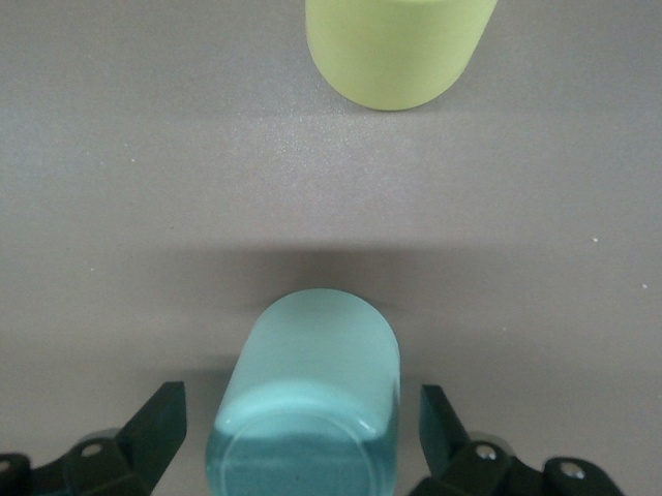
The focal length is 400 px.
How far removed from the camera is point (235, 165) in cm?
18.5

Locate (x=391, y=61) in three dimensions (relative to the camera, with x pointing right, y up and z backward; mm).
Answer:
(20, 64, -136)

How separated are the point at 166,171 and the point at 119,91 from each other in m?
0.042

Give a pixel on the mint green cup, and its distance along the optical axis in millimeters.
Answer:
(311, 403), 110 millimeters

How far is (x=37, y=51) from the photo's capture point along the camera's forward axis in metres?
0.183

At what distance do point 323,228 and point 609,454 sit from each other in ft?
0.574

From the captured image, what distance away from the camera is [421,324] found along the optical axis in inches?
7.43

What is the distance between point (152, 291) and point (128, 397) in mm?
56

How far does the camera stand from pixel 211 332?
7.62 inches

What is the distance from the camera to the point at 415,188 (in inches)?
7.19

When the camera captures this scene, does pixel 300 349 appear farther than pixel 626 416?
No

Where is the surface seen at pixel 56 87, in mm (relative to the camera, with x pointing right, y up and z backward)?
(-129, 76, -185)

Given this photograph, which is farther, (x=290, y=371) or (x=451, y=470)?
(x=290, y=371)

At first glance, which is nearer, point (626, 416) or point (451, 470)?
point (451, 470)

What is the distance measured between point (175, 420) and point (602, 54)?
229mm

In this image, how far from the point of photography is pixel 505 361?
0.189 meters

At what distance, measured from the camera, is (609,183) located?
0.178m

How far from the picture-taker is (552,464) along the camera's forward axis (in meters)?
0.099
